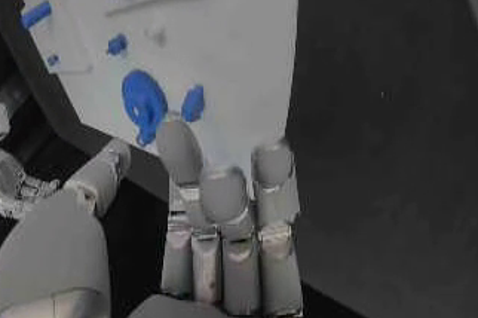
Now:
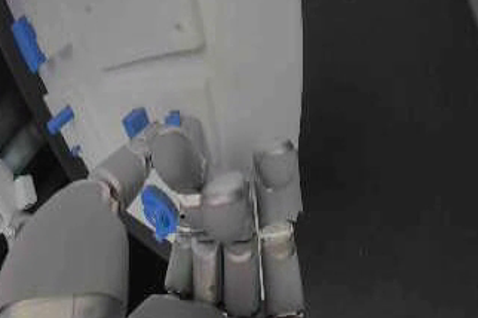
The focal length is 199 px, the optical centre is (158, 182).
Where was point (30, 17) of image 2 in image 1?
out of view
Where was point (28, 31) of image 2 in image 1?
out of view
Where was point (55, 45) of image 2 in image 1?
out of view
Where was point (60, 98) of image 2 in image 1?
out of view
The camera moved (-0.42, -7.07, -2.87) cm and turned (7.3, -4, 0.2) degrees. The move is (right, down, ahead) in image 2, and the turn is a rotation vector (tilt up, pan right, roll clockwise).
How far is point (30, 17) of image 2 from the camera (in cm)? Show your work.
Match in image 1: out of view, so can't triangulate
Depth: about 17.8 cm
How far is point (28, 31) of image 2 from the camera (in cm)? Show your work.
Match in image 1: out of view, so can't triangulate
Depth: about 19.2 cm
